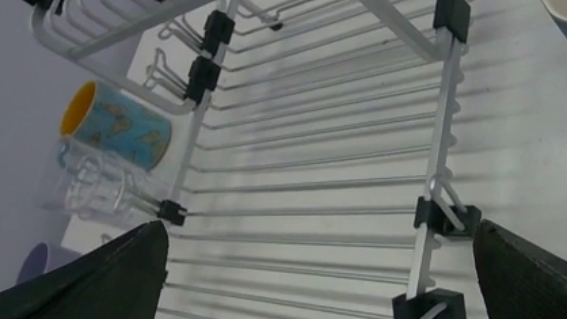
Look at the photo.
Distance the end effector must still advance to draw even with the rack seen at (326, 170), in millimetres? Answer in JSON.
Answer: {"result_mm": 219}
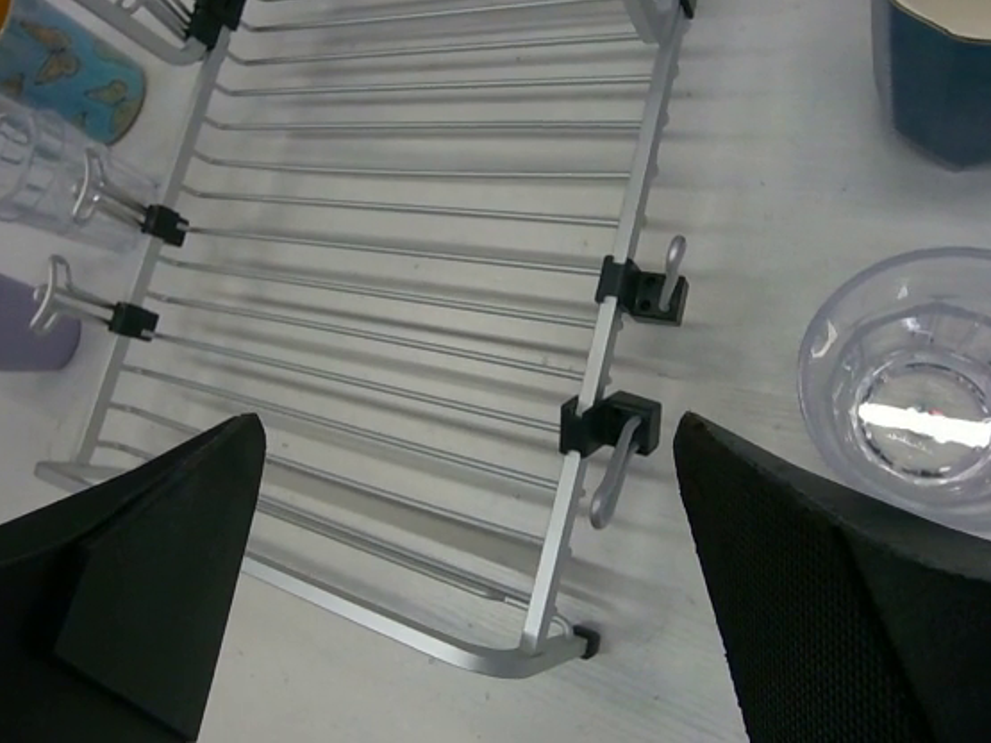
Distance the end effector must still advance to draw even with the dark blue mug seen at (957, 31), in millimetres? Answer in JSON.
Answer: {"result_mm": 115}
